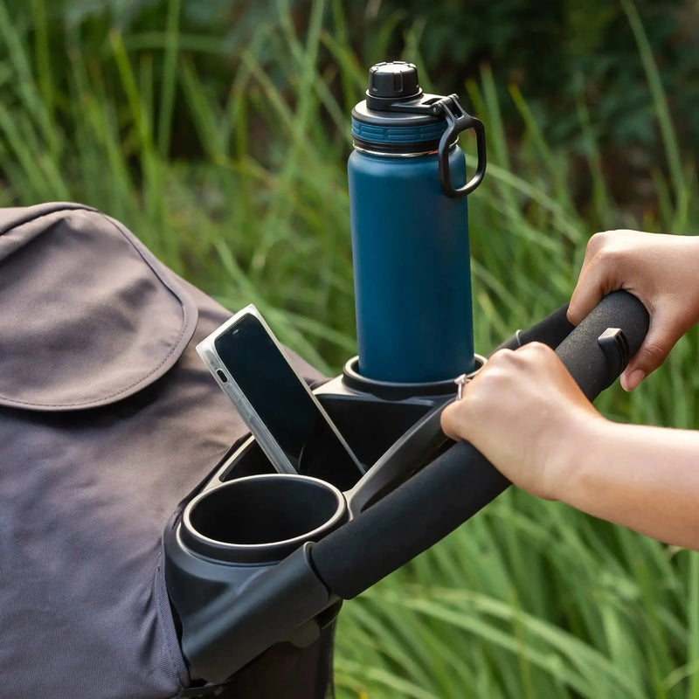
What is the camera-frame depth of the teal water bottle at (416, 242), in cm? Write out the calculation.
Edge pixels: (414, 64), (414, 384)
Physical span parallel to the image plane ≈ 22.1 cm
Apparent span = 384 - 64 = 320 px
Focal length ≈ 2040 px
Distance = focal length · physical span / apparent span = 2040 · 22.1 / 320 = 140.9 cm
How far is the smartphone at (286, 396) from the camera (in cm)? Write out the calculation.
Edge pixels: (239, 310), (353, 480)
Physical span parallel to the image plane ≈ 14.1 cm
Apparent span = √((353 - 239)² + (480 - 310)²) = 205 px
Distance = focal length · physical span / apparent span = 2040 · 14.1 / 205 = 140.3 cm
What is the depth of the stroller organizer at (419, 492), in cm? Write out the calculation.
Edge pixels: (182, 650), (641, 300)
Physical span parallel to the image plane ≈ 36.3 cm
Apparent span = √((641 - 182)² + (650 - 300)²) = 577 px
Distance = focal length · physical span / apparent span = 2040 · 36.3 / 577 = 128.3 cm
